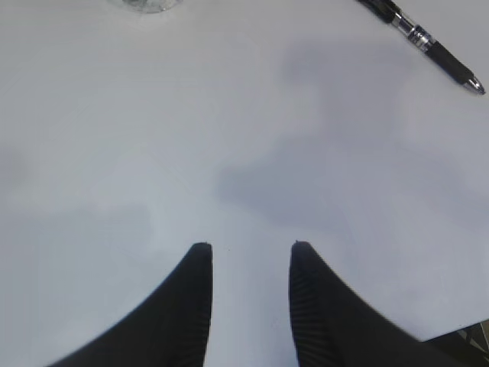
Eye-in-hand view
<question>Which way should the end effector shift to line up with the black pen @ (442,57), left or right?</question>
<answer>The black pen @ (442,57)? right.</answer>
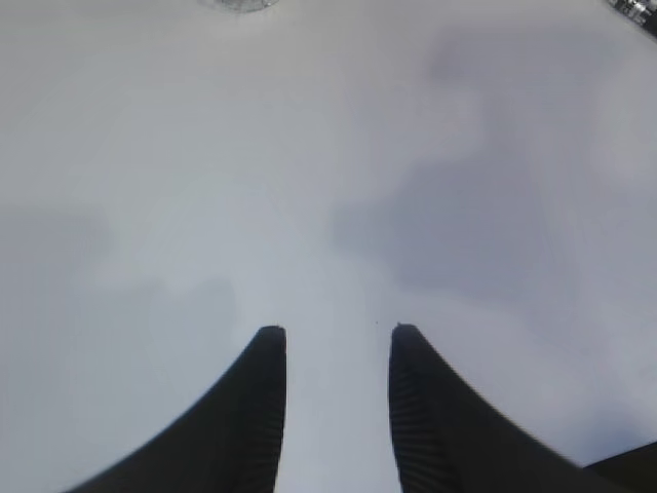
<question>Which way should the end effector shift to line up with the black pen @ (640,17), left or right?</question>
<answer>The black pen @ (640,17)? right.</answer>
